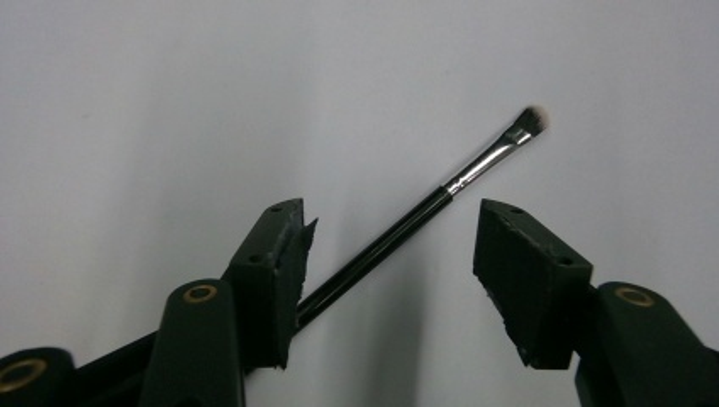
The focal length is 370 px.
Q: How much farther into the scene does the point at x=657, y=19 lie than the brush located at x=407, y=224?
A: Roughly 2.2 centimeters.
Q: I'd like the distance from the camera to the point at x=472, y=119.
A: Roughly 14.9 centimeters.
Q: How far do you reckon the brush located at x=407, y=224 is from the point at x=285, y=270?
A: Roughly 6.8 centimeters.
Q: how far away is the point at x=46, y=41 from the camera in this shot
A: Roughly 16.2 centimeters.
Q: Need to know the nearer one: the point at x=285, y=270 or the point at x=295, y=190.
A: The point at x=285, y=270.
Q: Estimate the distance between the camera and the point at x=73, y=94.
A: Roughly 15.5 centimeters.
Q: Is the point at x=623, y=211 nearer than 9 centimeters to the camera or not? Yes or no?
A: No.
